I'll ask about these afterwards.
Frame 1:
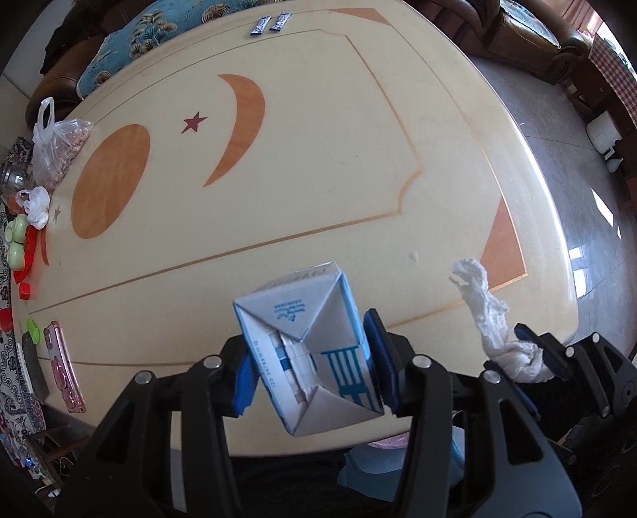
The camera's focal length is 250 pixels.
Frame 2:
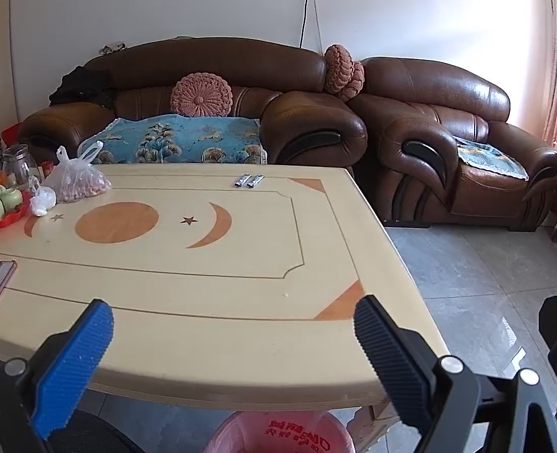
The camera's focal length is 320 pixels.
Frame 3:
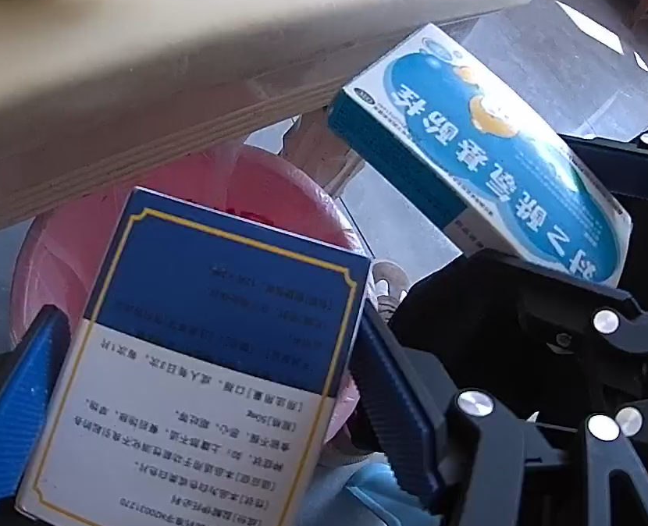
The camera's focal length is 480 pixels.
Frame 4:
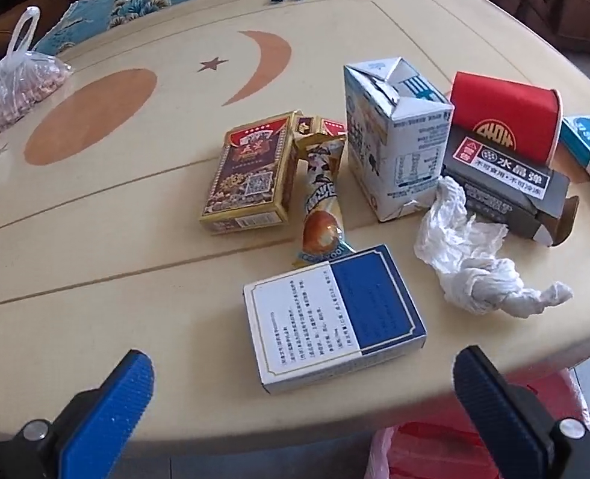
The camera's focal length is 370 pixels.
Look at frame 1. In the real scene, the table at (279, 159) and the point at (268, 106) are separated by 85 mm, point to point.
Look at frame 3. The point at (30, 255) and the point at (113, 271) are 225 mm apart.
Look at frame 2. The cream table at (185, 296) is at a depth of 497 mm.
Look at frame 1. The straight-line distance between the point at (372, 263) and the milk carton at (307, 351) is 147 mm.
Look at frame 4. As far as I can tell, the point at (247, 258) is 242 mm from the camera.
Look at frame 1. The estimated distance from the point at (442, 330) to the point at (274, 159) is 239 mm.
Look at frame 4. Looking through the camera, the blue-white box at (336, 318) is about 183 mm away.
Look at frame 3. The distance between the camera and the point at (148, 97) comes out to 153 mm.
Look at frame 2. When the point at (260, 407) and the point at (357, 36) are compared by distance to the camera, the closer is the point at (260, 407).
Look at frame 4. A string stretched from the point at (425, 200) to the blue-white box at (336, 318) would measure 103 mm.
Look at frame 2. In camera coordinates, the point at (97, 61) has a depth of 1686 mm.
